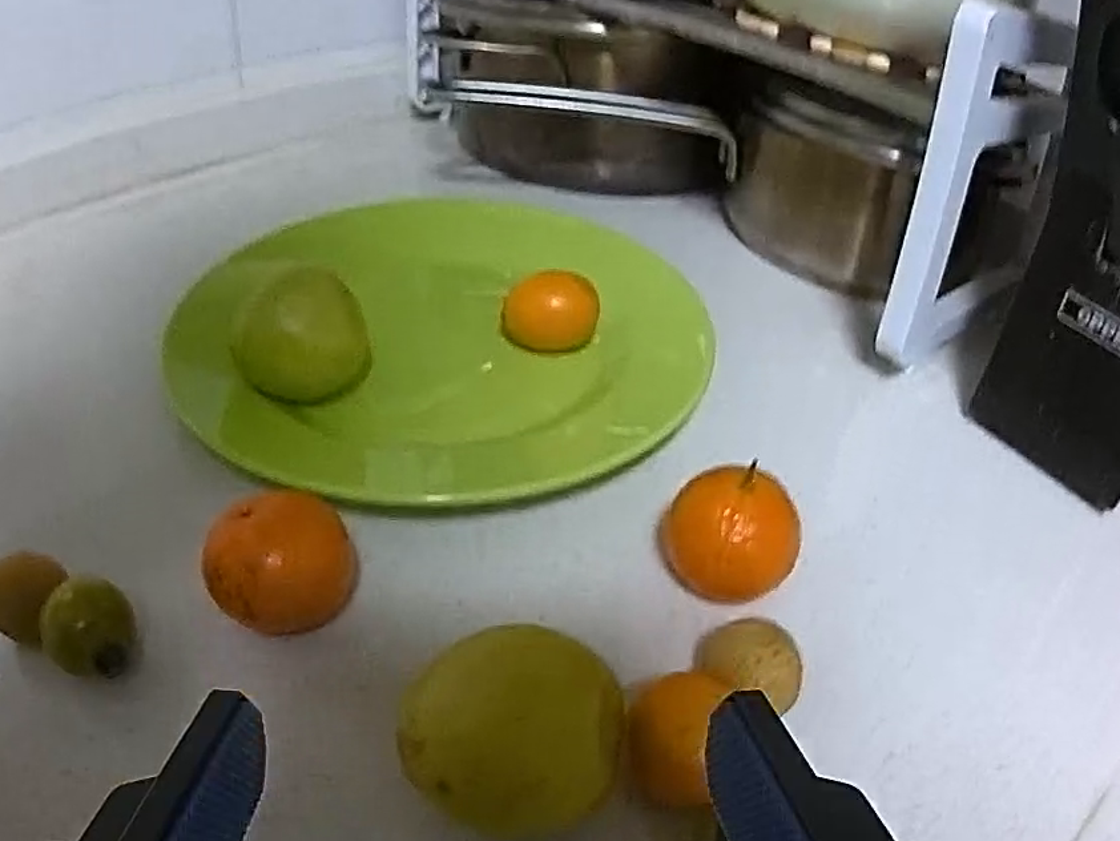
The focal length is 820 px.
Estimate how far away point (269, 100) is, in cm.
50.1
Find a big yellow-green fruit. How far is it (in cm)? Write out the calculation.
Pixel: (514, 720)
Edges: (398, 730), (621, 730)
Span in the image = 621 - 398 = 223 px
True span ≈ 4.8 cm
Distance = focal length · true span / span in the image = 820 · 4.8 / 223 = 17.7 cm
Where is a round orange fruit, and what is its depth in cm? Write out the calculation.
Pixel: (728, 534)
Edges: (682, 584), (781, 485)
Span in the image = √((781 - 682)² + (584 - 485)²) = 140 px
True span ≈ 4.1 cm
Distance = focal length · true span / span in the image = 820 · 4.1 / 140 = 24.0 cm
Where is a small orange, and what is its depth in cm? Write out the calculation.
Pixel: (551, 312)
Edges: (502, 312), (599, 312)
Span in the image = 599 - 502 = 97 px
True span ≈ 3.8 cm
Distance = focal length · true span / span in the image = 820 · 3.8 / 97 = 32.1 cm
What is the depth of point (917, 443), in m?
0.30
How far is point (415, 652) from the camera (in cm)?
22.6
